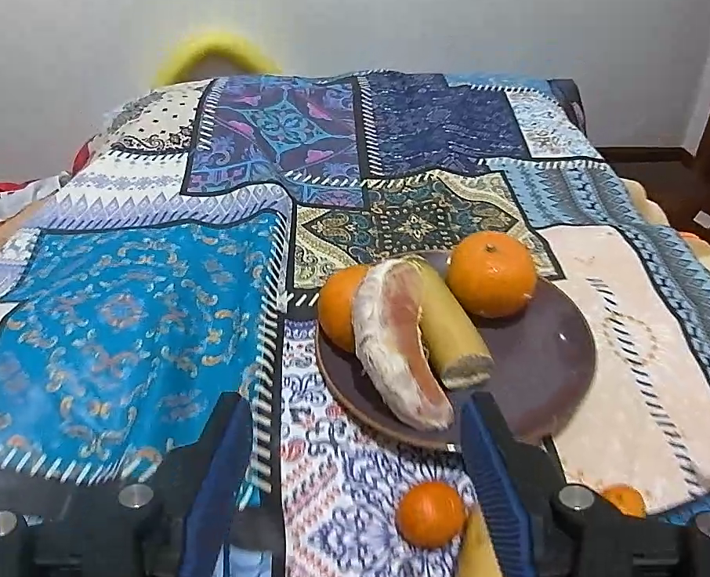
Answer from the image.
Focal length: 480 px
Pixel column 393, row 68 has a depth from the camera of 135.6 cm.
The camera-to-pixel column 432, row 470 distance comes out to 27.0 cm.
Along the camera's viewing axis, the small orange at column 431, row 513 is 22.5 cm out.
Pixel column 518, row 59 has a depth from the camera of 142.4 cm.
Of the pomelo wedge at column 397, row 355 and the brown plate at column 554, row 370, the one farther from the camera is the brown plate.
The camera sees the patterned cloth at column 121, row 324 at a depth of 30.8 cm.
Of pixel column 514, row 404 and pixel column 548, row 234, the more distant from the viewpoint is pixel column 548, row 234.
